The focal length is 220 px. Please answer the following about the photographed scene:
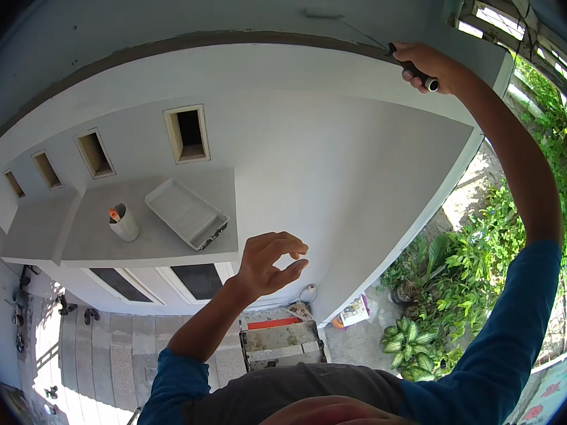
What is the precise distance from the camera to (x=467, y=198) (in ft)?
6.123

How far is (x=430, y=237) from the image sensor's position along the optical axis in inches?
103.24

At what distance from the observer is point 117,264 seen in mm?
630

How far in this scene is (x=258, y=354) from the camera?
7.151 feet

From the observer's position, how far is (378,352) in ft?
7.489

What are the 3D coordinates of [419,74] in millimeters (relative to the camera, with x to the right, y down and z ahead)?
(209, -213, 236)

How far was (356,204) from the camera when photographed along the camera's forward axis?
114.5cm

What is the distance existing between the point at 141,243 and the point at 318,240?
115.8 cm

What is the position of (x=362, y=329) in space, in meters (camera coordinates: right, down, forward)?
(1.041, 1.555, 2.459)

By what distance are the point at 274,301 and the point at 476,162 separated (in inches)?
117.14

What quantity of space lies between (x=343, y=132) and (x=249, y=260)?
63.3cm

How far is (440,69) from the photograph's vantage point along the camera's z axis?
0.207 metres

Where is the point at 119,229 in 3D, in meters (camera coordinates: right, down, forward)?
(-0.528, 0.056, 0.555)

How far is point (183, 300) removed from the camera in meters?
1.992

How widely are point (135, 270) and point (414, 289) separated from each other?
126.97 inches

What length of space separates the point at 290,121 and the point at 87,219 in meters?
0.961

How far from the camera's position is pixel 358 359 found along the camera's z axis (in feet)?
7.147
